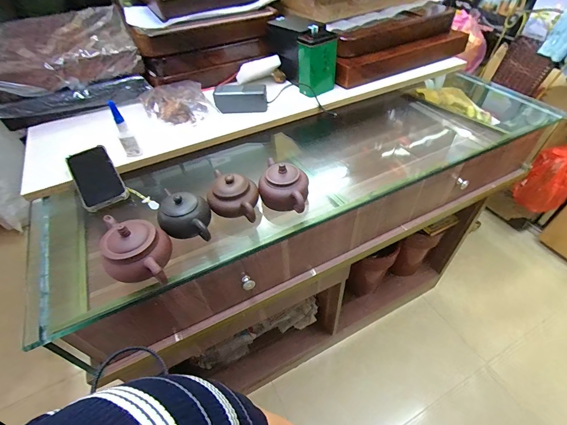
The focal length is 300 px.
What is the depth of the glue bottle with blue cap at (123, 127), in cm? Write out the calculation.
Opposite edges: (108, 101), (136, 156)
Physical span ≈ 13.0 cm
Span in pixels = √((136 - 108)² + (156 - 101)²) = 62 px
Distance from the camera = focal length × physical span / span in pixels = 300 × 13.0 / 62 = 62.9 cm
